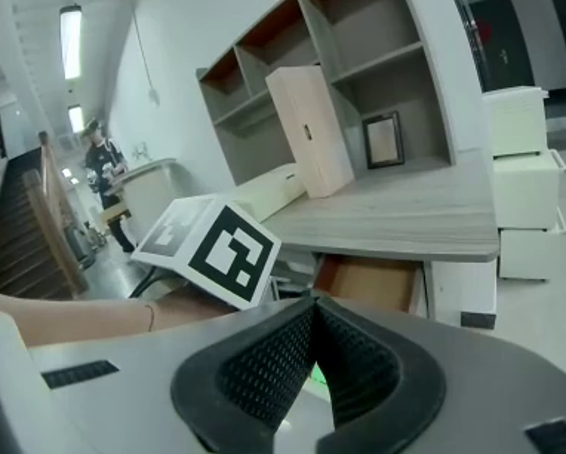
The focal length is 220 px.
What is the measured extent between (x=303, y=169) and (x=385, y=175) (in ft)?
0.692

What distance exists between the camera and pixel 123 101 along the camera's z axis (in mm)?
2090

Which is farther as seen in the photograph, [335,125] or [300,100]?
[335,125]

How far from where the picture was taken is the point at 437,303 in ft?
1.004

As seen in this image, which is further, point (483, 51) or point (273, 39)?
point (483, 51)

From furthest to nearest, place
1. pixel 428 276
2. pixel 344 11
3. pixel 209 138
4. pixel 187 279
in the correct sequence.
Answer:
pixel 209 138
pixel 344 11
pixel 428 276
pixel 187 279

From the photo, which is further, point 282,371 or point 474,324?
point 474,324

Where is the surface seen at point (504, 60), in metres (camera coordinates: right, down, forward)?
(2.693, -1.965, 1.426)

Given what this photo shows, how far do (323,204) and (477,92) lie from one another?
1.579ft

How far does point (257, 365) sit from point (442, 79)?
65.2 centimetres

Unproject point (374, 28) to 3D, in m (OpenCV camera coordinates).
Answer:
(0.232, -0.532, 0.423)

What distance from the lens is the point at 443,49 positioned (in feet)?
1.139

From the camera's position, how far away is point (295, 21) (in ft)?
1.782

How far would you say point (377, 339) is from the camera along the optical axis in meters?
0.074

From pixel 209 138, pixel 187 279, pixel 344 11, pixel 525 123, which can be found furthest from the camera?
pixel 209 138

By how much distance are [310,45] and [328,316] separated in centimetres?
77.5

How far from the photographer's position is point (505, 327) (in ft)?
2.012

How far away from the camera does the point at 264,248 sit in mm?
178

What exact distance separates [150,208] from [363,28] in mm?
1443

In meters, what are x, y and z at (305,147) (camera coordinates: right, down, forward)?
(0.051, -0.184, 0.495)

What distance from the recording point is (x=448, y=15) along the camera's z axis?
0.957 ft

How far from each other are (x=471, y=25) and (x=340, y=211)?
3.279 meters

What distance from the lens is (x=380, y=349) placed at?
0.071 metres
